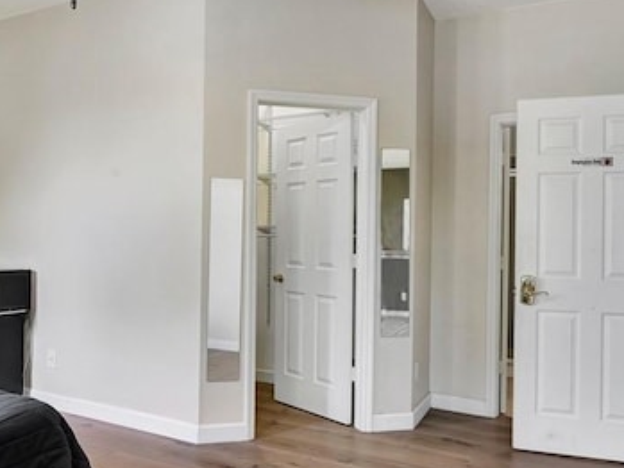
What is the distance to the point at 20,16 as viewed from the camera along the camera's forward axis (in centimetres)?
415

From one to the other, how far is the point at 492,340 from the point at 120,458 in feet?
8.67

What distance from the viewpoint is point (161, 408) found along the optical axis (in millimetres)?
3540

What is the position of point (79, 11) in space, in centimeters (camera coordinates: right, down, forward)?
(-158, -150, 392)

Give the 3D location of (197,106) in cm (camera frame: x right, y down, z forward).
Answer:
(-69, -76, 351)

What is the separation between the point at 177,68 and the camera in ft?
11.8

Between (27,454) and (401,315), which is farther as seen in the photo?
(401,315)

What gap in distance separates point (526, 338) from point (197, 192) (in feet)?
7.01

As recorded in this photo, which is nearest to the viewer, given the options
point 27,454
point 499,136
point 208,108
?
point 27,454

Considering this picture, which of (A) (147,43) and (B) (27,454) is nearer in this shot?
(B) (27,454)

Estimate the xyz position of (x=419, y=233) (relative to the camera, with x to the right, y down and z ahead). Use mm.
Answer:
(695, 3, 4144)

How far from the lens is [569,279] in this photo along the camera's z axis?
368cm

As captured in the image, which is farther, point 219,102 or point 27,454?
point 219,102

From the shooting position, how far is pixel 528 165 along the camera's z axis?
3.75 meters

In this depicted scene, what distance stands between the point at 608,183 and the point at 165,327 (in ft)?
8.83

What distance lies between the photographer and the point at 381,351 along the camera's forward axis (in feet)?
12.8

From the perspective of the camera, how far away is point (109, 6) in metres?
3.83

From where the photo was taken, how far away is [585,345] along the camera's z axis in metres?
3.64

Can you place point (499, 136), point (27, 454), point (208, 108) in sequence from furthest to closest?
point (499, 136)
point (208, 108)
point (27, 454)

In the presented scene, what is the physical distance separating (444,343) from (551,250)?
111cm

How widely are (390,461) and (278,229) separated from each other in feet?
6.29

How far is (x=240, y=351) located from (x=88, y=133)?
178 cm

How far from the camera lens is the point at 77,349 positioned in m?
3.83
